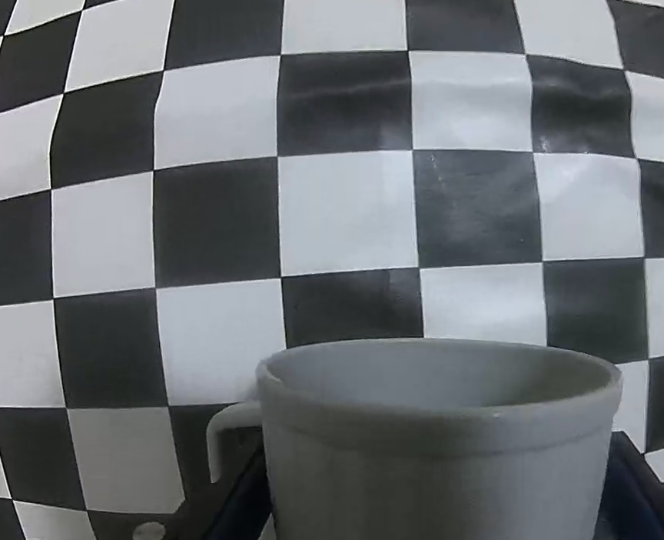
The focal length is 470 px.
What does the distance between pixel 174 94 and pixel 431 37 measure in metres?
0.090

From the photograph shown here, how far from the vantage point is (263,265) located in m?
0.147

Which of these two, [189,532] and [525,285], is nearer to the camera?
[189,532]

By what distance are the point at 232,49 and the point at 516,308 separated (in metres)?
0.131

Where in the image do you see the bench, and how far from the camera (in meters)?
(354, 110), 0.148 meters

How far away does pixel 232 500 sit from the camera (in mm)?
88

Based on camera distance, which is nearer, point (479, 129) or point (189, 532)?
point (189, 532)

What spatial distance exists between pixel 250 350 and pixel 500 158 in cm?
10.2

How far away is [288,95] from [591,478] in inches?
5.43

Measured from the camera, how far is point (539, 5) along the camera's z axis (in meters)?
0.149

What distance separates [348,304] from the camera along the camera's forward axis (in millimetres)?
146

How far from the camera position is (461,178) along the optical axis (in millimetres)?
146

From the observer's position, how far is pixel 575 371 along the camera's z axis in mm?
94

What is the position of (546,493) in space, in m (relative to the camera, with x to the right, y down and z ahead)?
(0.034, 0.037, 0.065)

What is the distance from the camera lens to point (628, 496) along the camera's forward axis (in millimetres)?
74

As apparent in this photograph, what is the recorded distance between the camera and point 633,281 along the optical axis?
0.144 m

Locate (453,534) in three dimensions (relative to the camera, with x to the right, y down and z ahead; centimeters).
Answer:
(1.7, 4.1, 6.4)
